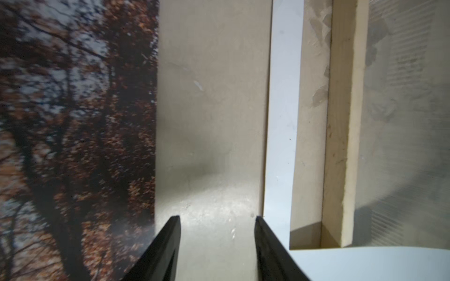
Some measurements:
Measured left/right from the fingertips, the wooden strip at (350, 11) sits 11.8 centimetres to the right.
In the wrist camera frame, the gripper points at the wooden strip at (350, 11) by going up.
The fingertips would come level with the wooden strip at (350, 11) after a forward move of 10.4 centimetres.
